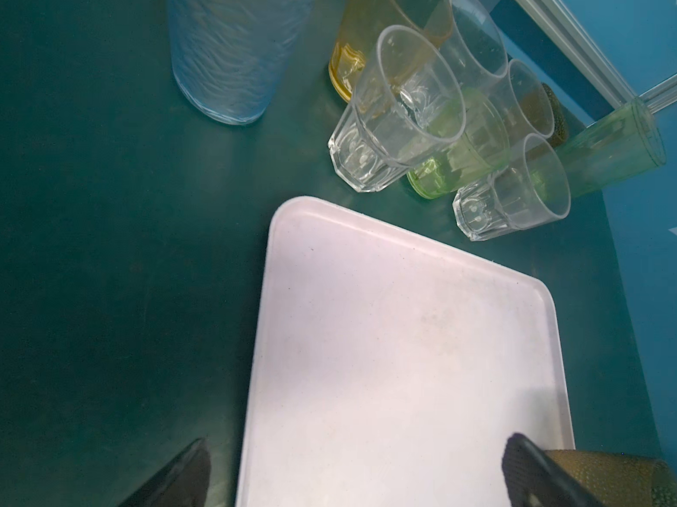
| farther from camera (pixel (165, 407) vs pixel (411, 262)) | pixel (411, 262) |
| deeper of pixel (533, 293) and pixel (186, 284) | pixel (533, 293) |
| depth reading for pixel (274, 444) | 176 mm |
| pixel (533, 293) to pixel (165, 407) straight line | 408 mm |
| direct distance pixel (50, 145)–pixel (186, 284) | 97 mm |
| pixel (411, 262) / pixel (316, 361) distance | 128 mm |
